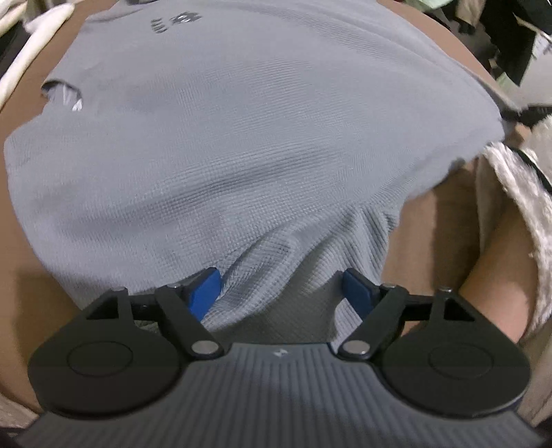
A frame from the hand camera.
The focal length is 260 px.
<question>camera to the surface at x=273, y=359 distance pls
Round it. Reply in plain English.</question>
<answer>6 cm from the camera.</answer>
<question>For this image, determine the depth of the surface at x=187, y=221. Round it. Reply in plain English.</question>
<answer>It's about 15 cm away.</answer>
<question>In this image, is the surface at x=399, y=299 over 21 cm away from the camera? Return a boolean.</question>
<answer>false</answer>
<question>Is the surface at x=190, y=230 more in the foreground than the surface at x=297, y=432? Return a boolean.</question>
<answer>false</answer>
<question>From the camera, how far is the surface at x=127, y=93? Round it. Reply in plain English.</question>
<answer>Looks like 17 cm.</answer>
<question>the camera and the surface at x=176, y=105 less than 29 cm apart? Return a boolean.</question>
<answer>true</answer>
